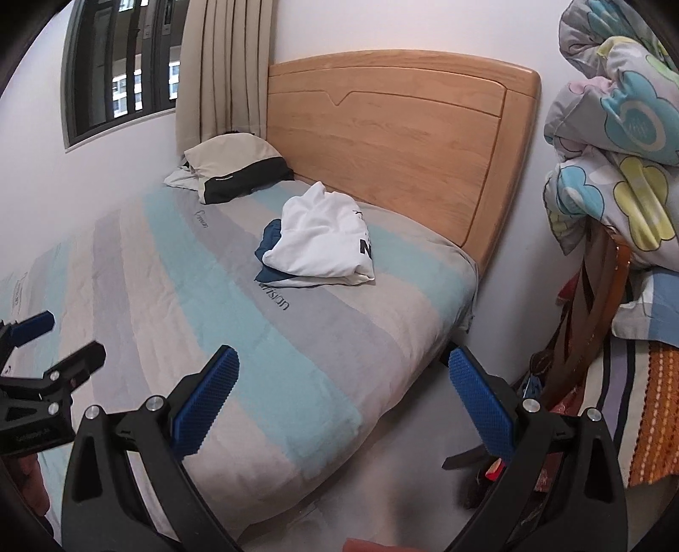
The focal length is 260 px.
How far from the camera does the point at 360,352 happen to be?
0.442 meters

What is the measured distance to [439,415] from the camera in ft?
2.694

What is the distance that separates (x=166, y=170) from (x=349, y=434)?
1383mm

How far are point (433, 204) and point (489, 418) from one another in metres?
0.723

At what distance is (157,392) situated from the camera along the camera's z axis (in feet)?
1.093

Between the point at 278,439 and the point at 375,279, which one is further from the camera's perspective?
the point at 375,279

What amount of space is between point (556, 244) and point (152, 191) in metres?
1.645

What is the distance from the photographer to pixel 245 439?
30.6 cm

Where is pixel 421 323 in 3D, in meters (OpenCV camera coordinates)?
(0.155, 0.095, 0.515)

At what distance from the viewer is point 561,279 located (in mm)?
565

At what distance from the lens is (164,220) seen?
2.706ft

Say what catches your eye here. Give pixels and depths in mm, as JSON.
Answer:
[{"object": "pillow", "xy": [236, 165], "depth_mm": 973}, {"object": "curtain", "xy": [224, 67], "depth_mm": 872}, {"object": "headboard", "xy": [394, 139], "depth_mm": 716}]

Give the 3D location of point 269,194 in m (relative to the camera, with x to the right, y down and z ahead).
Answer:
(-0.303, -0.326, 0.971)

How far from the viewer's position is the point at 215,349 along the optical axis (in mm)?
415

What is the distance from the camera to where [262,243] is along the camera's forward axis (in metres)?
0.596

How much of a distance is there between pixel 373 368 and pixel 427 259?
13.26 inches

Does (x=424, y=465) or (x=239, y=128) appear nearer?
(x=424, y=465)
